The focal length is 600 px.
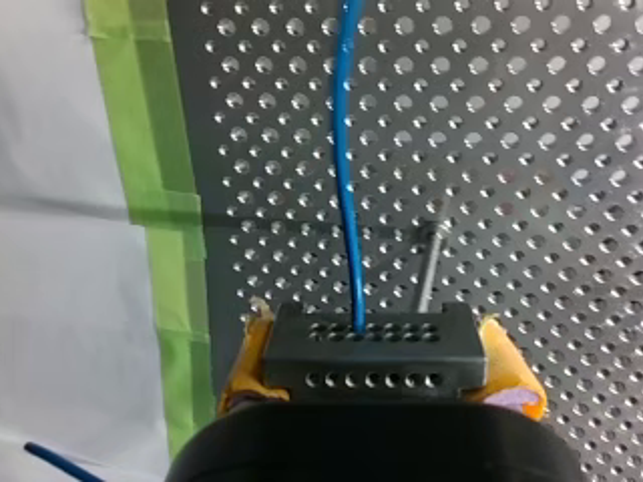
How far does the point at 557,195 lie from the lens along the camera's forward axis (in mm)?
339

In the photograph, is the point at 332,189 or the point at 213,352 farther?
the point at 213,352

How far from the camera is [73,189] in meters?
0.419

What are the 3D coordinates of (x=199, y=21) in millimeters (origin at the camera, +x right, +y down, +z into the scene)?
(-67, -123, 349)

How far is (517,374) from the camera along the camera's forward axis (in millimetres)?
113

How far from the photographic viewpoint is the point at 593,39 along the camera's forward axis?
0.301m

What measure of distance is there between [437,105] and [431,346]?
246 mm

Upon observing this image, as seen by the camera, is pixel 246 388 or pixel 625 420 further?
pixel 625 420

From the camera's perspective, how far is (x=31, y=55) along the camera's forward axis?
385mm

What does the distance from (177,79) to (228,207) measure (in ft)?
0.270

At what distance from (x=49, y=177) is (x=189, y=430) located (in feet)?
0.711

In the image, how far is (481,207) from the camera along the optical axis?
13.82 inches

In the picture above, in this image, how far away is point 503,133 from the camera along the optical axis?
1.085 feet

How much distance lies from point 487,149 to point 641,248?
0.352ft

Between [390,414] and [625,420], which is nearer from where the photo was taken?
[390,414]

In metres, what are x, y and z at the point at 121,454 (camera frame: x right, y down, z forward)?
(-0.168, 0.181, 0.520)

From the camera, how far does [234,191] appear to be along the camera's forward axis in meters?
0.387

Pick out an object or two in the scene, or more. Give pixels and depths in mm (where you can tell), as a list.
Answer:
- black connector block (374, 350): 112 mm
- blue cable (344, 181)
